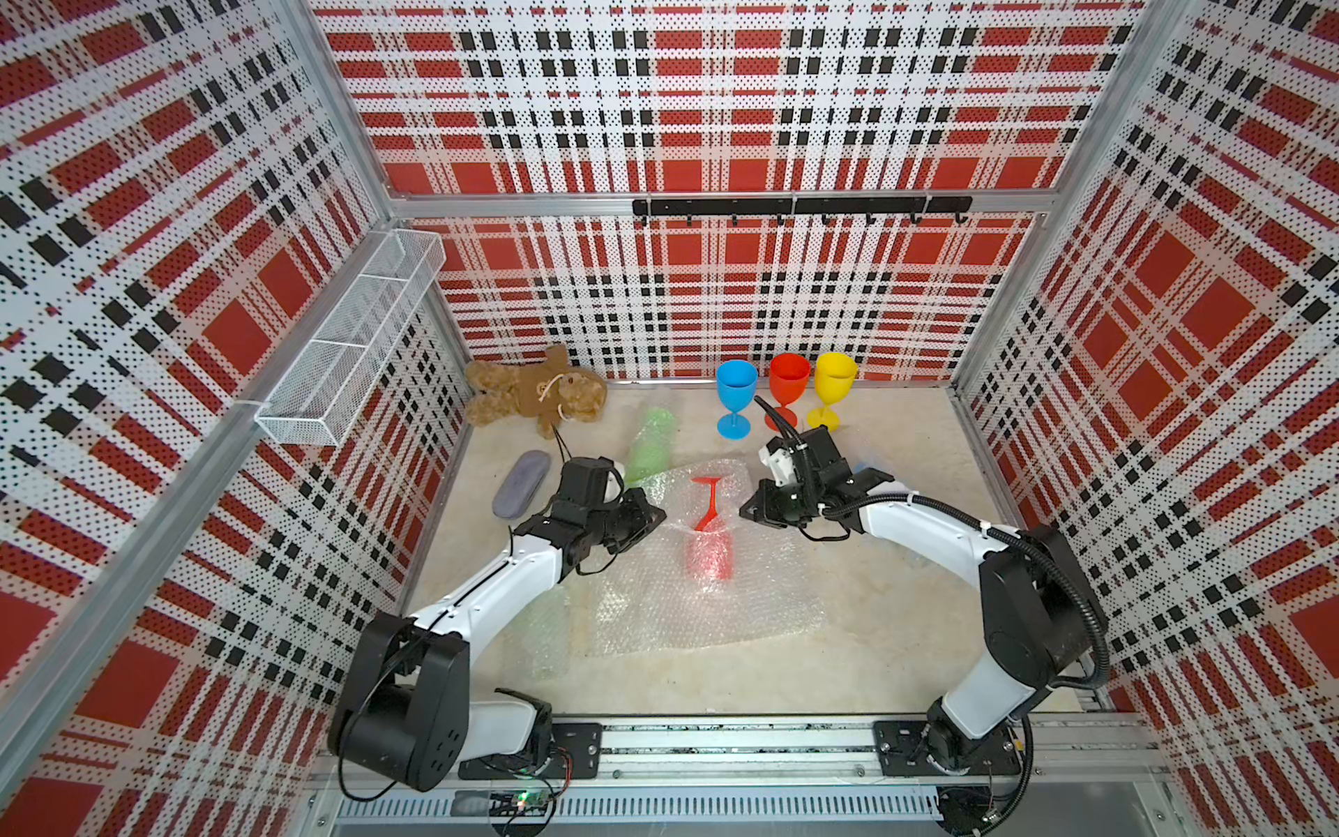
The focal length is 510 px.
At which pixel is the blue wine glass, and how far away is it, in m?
(734, 426), 1.146 m
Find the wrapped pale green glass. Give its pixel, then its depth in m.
(545, 629), 0.787 m
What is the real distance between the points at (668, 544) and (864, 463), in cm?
40.6
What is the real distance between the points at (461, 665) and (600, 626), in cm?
43.1
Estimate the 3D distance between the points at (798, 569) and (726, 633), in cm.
16.6
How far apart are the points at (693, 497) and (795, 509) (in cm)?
20.0
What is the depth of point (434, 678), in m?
0.414
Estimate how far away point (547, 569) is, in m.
0.588
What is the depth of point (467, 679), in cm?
44.2
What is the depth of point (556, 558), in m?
0.597
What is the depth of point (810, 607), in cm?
84.7
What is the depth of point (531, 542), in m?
0.605
